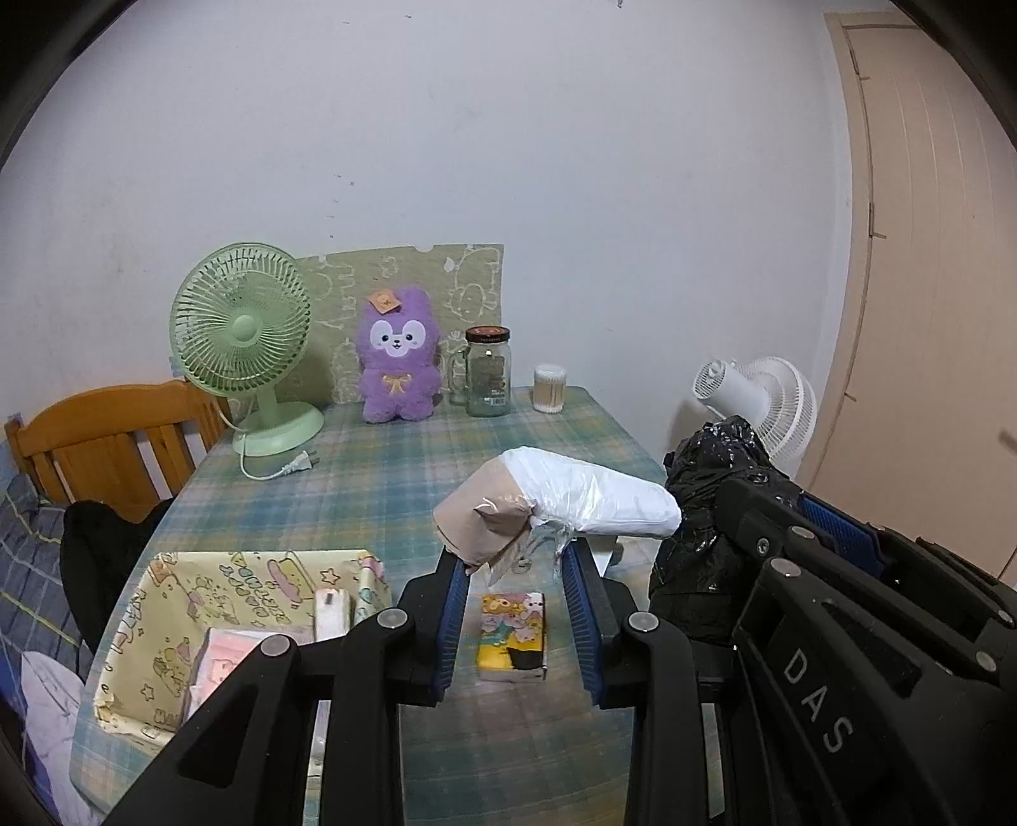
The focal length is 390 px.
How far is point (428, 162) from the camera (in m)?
0.526
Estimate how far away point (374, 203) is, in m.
0.540
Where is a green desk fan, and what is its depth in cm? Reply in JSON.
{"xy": [245, 343], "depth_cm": 40.8}
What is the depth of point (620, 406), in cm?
85.2
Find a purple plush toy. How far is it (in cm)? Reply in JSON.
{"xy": [397, 359], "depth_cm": 59.1}
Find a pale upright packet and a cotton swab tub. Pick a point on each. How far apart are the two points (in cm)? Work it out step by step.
Pale upright packet: at (333, 613), depth ≈ 21.5 cm
Cotton swab tub: at (550, 387), depth ≈ 65.2 cm
Gap in the image plane ≈ 27.0 cm
Depth gap = 65.2 - 21.5 = 43.7 cm
Distance = √(gap in the image plane² + depth gap²) = √(27.0² + 43.7²) = 51.4 cm
